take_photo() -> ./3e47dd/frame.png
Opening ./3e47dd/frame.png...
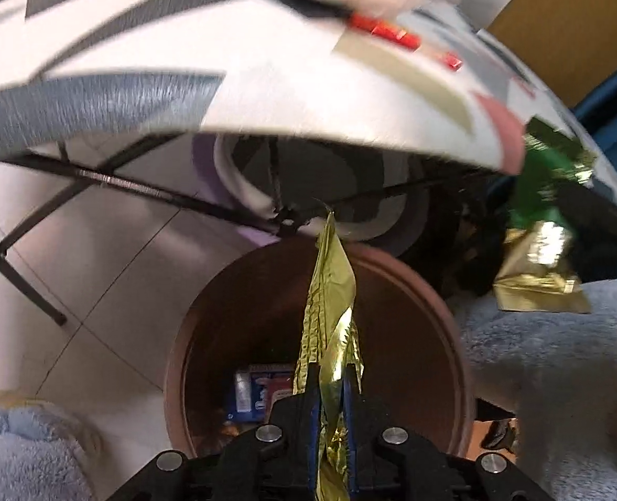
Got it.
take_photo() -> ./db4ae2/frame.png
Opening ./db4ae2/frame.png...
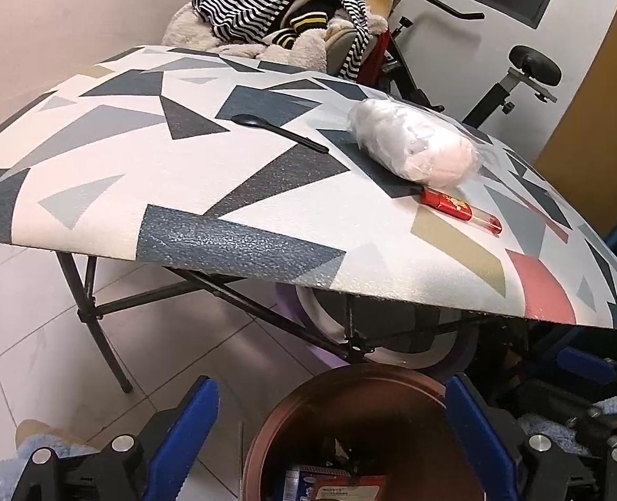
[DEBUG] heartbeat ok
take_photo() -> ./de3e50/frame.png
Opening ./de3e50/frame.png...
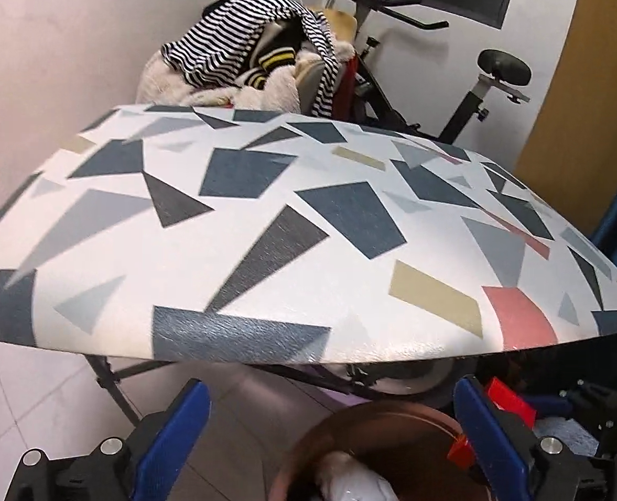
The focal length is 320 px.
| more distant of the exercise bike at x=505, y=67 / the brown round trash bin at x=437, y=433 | The exercise bike. |
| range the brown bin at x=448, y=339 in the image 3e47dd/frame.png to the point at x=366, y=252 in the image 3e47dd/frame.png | 4.4 in. |
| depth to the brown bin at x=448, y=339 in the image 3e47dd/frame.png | 10.7 in. |
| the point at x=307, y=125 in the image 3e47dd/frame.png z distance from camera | 4.5 in. |
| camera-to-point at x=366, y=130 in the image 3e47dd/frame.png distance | 4.9 in. |
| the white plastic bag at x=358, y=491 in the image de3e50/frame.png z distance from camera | 11.2 in. |
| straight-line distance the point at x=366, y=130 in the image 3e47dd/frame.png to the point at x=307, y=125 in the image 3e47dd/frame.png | 1.0 in. |
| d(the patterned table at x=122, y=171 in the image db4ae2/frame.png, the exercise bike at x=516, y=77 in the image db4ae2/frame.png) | 47.4 in. |
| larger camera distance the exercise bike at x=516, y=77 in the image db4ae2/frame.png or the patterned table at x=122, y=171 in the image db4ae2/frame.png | The exercise bike. |
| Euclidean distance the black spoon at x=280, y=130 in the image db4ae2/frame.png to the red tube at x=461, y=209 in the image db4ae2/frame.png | 7.0 in. |
